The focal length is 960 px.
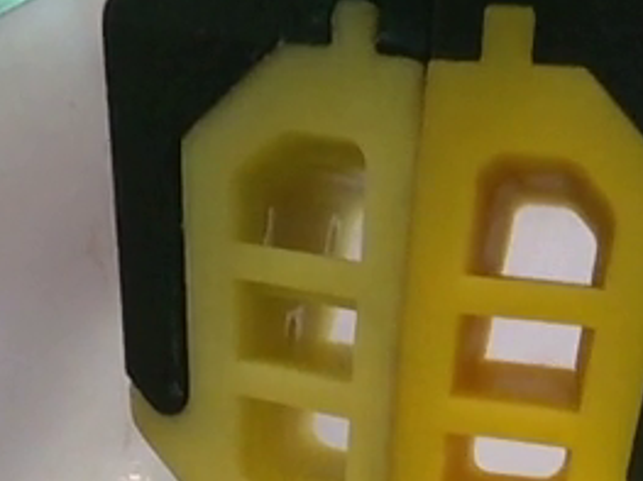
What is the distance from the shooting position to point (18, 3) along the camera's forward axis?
44.1 cm

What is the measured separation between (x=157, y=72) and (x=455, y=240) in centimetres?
2.7

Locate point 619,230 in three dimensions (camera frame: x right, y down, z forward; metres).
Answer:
(0.022, -0.001, 0.072)

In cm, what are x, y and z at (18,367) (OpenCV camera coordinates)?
(-8.9, 3.7, 27.8)

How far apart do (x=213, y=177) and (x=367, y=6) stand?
0.018 metres

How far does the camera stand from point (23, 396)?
26.9 cm

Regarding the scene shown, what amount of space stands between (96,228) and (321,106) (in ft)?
0.836

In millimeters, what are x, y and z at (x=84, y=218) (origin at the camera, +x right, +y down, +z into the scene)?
(-80, -7, 324)

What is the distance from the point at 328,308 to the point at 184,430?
0.017m

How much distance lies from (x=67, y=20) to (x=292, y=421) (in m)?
0.369

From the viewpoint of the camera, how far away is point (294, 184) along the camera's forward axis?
8.4cm

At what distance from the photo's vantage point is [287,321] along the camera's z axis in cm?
8.7

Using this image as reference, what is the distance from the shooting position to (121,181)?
8.2 cm

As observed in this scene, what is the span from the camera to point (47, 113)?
375mm

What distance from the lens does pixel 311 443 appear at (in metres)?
0.091

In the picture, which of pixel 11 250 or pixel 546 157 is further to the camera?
pixel 11 250

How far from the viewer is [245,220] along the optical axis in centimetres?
8.2

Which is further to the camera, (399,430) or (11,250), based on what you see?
(11,250)

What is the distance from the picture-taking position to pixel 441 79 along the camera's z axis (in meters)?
0.072

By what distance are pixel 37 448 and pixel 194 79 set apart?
20.1cm
